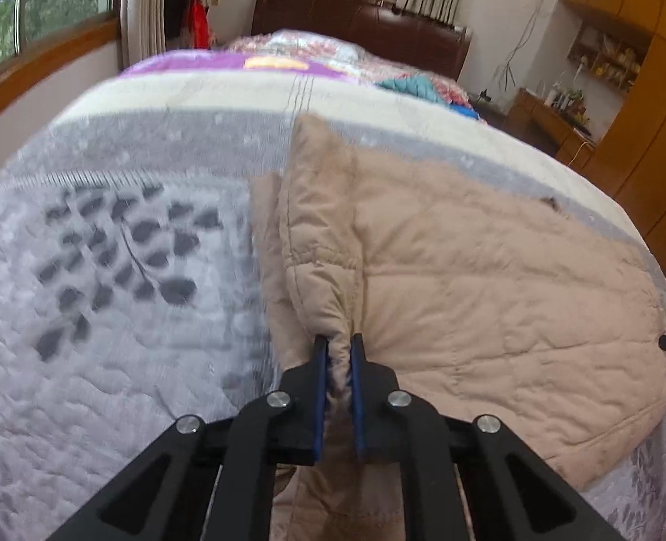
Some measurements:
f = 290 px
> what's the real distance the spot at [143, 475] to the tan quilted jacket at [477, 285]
17.9 centimetres.
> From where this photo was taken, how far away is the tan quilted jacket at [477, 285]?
15.9 centimetres.
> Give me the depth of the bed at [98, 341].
13.3 centimetres.
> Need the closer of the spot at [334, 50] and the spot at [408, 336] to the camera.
The spot at [408, 336].
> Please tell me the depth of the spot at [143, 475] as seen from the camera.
4.5 centimetres.
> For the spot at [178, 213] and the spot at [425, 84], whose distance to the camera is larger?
The spot at [425, 84].
